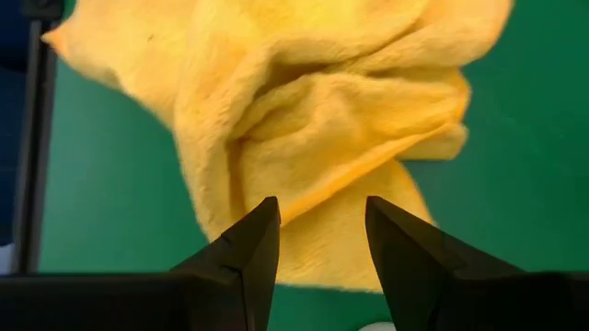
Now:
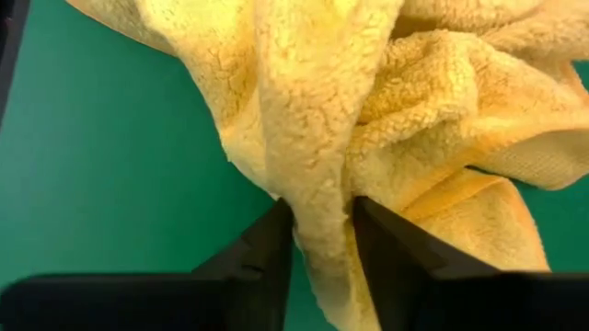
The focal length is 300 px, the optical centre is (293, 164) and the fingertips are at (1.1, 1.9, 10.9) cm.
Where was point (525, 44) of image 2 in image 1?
[388, 66]
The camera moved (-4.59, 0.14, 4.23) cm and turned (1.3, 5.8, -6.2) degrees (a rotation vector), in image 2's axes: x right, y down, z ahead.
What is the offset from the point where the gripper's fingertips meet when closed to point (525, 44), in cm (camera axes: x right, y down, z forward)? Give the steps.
In image 1: (388, 66)
Lens distortion: small
Corrected for the turn = (388, 66) rotated by (-1.3, -5.8, 6.2) degrees = (364, 85)
Shift in x = 364 - 525 = -161 px
Pixels from centre = 364 - 293 = 71 px
Depth = (focal length * move right - pixels from centre * move ahead) / shift = (300 * (-4.59) - 71 * 4.23) / (-161) = (-1377 - 300.33) / (-161) = -1677.33 / (-161) = 10.4 cm
Right of the camera ≈ 8.2 cm
Down from the camera ≈ -4.2 cm
Offset = (right, down, depth) - fingertips = (8.2, -4.2, 10.4) - (1.1, 1.9, 10.9) = (7.1, -6.1, -0.5) cm
If I closed now, would that point be between the fingertips? no
